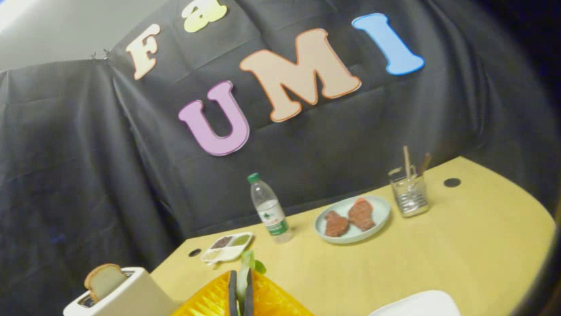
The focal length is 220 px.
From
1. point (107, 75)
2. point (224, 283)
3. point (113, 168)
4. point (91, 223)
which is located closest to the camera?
point (224, 283)

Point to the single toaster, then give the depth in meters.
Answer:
[119, 312], 0.208 meters

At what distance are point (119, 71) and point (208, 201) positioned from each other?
3.471 ft

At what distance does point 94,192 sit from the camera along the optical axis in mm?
708

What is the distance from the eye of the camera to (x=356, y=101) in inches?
30.77

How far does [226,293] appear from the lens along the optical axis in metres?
0.10

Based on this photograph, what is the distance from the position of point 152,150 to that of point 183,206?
0.37 meters

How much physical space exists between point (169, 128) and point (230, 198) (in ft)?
1.63

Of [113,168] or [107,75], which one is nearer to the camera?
[113,168]

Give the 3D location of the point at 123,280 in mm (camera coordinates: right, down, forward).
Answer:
(-301, 267, 286)

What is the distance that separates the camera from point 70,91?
2.390 ft

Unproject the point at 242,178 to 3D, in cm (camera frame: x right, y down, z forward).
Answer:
(-16.8, 10.5, 96.9)

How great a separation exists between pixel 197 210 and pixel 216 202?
0.12 metres

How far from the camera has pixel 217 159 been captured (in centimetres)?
97.6

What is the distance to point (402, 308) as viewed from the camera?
219mm

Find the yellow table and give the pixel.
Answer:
(469, 253)

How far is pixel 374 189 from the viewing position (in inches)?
32.96

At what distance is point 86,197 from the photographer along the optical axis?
0.66 meters

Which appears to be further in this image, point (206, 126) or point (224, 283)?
point (206, 126)
